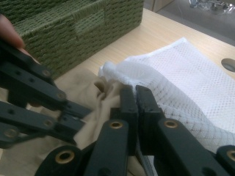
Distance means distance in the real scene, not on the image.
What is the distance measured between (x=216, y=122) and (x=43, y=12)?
1.786 feet

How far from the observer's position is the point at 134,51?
408 mm

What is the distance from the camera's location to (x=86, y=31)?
33.7 centimetres

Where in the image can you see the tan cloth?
[81, 88]

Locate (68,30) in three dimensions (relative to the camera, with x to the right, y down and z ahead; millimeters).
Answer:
(-93, -109, 301)

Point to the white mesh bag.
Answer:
[199, 95]

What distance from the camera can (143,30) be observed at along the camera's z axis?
465 millimetres

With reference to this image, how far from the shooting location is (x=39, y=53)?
28.4 cm

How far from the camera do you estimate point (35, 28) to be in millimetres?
256

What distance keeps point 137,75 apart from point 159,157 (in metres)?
0.10

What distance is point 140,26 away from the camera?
18.68 inches

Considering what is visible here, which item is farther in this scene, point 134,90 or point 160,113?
point 134,90

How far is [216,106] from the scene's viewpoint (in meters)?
0.31

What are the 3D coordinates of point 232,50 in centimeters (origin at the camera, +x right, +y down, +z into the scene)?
(31.4, -10.3, 42.8)

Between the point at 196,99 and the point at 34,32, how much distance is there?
0.32 metres

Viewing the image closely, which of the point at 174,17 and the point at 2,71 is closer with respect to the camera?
the point at 2,71

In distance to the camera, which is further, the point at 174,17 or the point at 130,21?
the point at 174,17

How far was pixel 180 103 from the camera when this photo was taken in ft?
0.49

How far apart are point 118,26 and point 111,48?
0.193 feet
